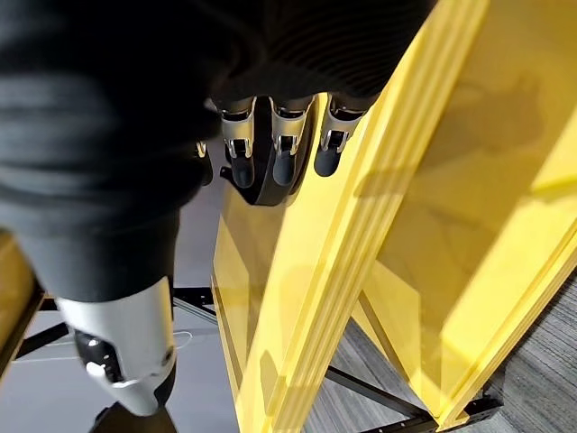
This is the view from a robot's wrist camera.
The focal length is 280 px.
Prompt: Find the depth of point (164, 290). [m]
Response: 0.074 m

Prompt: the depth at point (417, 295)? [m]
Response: 0.590 m

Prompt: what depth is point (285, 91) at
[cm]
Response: 7.9 cm

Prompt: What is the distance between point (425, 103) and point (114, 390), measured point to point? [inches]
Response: 9.4 in

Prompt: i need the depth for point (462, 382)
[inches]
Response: 19.8 in

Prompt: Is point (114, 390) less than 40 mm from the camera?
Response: No

